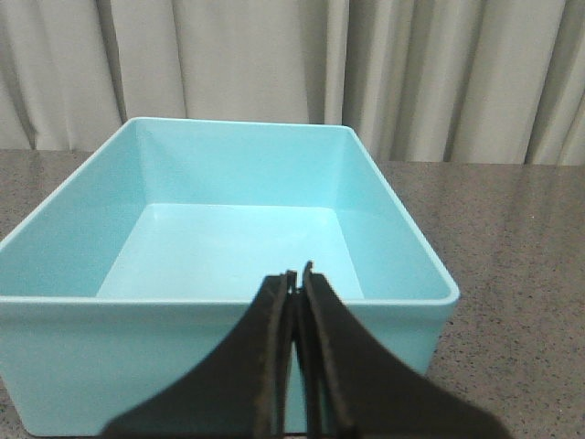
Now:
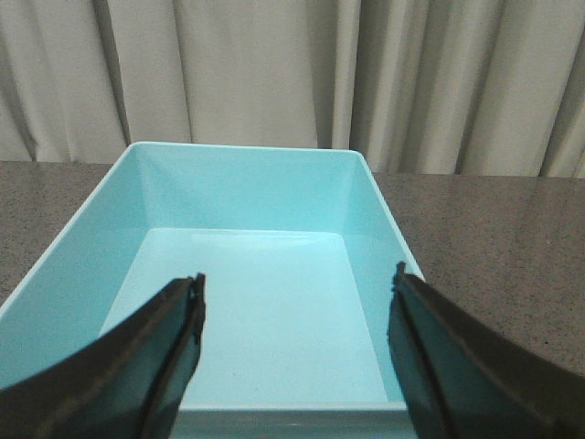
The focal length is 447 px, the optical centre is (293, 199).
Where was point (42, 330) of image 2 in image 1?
[50, 264]
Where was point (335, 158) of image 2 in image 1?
[327, 134]
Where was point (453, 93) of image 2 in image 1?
[439, 84]
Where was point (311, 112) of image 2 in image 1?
[303, 102]
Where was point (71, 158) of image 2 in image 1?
[70, 146]
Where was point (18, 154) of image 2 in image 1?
[19, 142]
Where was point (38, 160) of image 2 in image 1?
[38, 148]
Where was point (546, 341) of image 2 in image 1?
[529, 296]
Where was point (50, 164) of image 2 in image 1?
[50, 152]
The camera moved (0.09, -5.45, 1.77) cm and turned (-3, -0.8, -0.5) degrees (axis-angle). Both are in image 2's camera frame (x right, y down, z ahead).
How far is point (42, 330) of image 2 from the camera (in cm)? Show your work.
In image 1: (50, 264)
Lens distortion: small
Corrected for the turn = (50, 264) rotated by (3, 0.8, 0.5) degrees = (59, 238)
Shift in y = 238 - 330 = -92 px
Pixels from centre = 238 - 199 = 39 px
Depth = (focal length · move down - pixels from centre · move ahead) / shift = (447 · (-5.45) - 39 · 1.77) / (-92) = (-2436.15 - 69.03) / (-92) = -2505.18 / (-92) = 27.2 cm
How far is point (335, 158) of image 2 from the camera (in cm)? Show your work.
In image 1: (327, 134)
Lens distortion: small
Corrected for the turn = (327, 134) rotated by (3, 0.8, 0.5) degrees = (334, 110)
Shift in y = 110 - 158 = -48 px
Pixels from centre = 110 - 199 = -89 px
Depth = (focal length · move down - pixels from centre · move ahead) / shift = (447 · (-5.45) - (-89) · 1.77) / (-48) = (-2436.15 - (-157.53)) / (-48) = -2278.62 / (-48) = 47.5 cm
